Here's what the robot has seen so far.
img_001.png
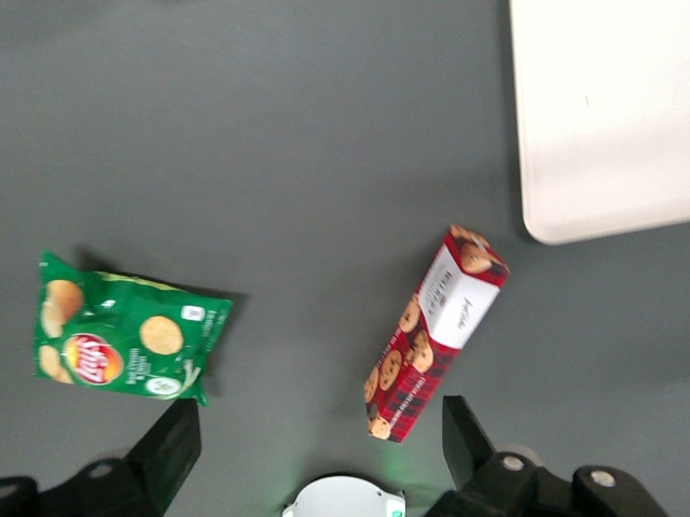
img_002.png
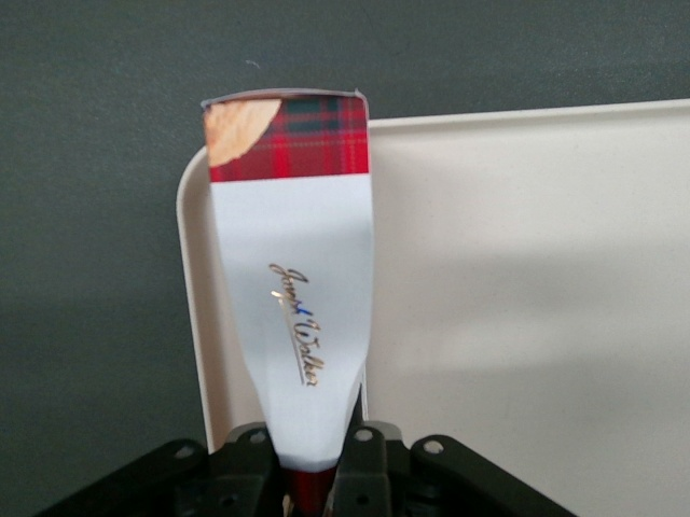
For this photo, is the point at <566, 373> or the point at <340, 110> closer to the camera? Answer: point at <340, 110>
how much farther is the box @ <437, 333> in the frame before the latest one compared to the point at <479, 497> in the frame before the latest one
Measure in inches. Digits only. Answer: 12.1
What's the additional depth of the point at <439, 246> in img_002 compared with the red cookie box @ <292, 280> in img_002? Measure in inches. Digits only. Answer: 3.9
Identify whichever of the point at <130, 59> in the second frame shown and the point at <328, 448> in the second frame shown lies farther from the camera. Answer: point at <130, 59> in the second frame shown
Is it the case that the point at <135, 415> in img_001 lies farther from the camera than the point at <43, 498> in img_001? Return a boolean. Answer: True
